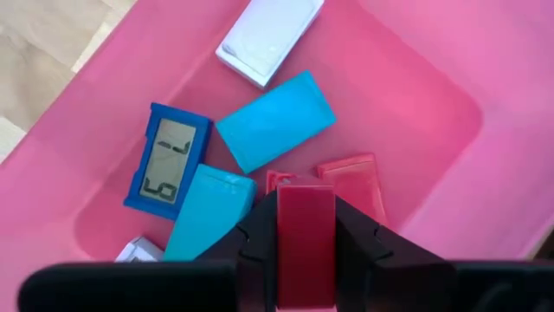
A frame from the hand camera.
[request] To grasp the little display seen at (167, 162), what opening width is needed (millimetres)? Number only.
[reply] 32
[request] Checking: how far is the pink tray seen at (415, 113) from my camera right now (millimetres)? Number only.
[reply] 179
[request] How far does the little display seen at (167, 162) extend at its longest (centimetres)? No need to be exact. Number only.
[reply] 6
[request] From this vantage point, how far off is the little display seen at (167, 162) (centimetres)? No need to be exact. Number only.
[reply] 16
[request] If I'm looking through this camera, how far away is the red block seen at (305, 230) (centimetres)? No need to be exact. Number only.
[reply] 8
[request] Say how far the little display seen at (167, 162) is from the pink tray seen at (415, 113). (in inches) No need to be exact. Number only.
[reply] 6
